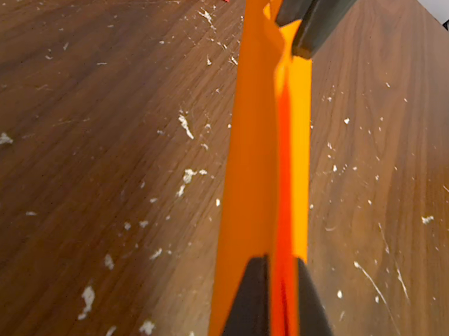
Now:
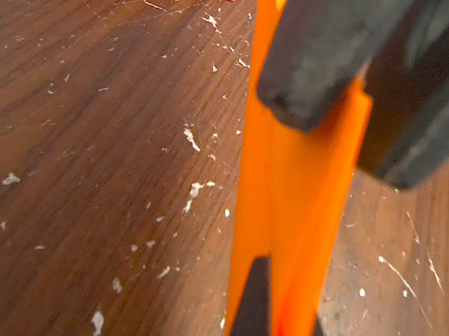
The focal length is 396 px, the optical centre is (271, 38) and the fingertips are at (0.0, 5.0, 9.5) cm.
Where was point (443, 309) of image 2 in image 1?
[409, 318]
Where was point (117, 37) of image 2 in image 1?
[117, 16]
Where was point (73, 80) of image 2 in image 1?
[71, 49]
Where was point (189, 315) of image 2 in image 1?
[180, 299]
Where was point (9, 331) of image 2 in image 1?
out of view
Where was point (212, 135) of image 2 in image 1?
[205, 125]
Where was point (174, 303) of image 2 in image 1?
[165, 286]
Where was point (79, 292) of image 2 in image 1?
[69, 265]
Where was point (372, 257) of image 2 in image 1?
[349, 261]
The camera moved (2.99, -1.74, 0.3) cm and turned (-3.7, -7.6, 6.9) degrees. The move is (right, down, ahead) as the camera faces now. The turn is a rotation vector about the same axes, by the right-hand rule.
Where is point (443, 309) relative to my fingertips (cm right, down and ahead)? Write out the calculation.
In image 1: (409, 318)
Lens distortion: small
Without the rotation = (409, 318) rotated by (3.7, 7.6, -6.9) degrees = (496, 275)
Parallax in x = 496 - 443 = 53 px
Pixels from centre = 496 - 271 = 225 px
Depth = (focal length × move right - pixels from centre × move ahead) / parallax = (396 × 2.99 - 225 × 0.3) / 53 = (1184.04 - 67.5) / 53 = 1116.54 / 53 = 21.1 cm
Right of the camera ≈ 9.2 cm
Down from the camera ≈ 13.4 cm
Offset = (right, down, depth) - fingertips = (9.2, 13.4, 21.1) - (0.0, 5.0, 9.5) = (9.2, 8.4, 11.6) cm
Is that point where the fingertips would close? no
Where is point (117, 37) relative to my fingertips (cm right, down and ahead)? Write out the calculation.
In image 1: (117, 16)
Lens distortion: small
Without the rotation = (117, 16) rotated by (3.7, 7.6, -6.9) degrees = (171, 7)
Parallax in x = 171 - 117 = 54 px
Pixels from centre = 171 - 271 = -100 px
Depth = (focal length × move right - pixels from centre × move ahead) / parallax = (396 × 2.99 - (-100) × 0.3) / 54 = (1184.04 - (-30)) / 54 = 1214.04 / 54 = 22.5 cm
Right of the camera = (x - centre x) × depth / focal length = (117 - 271) × 22.5 / 396 = -8.8 cm
Down from the camera = (y - centre y) × depth / focal length = (37 - 38) × 22.5 / 396 = -0.1 cm
Offset = (right, down, depth) - fingertips = (-8.8, -0.1, 22.5) - (0.0, 5.0, 9.5) = (-8.8, -5.1, 13.0) cm
Is that point where the fingertips would close? no
